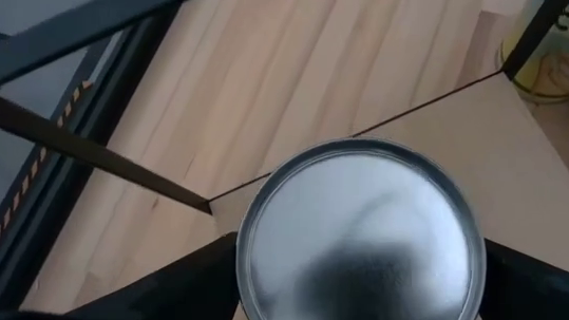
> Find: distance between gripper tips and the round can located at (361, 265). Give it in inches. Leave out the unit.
0.7
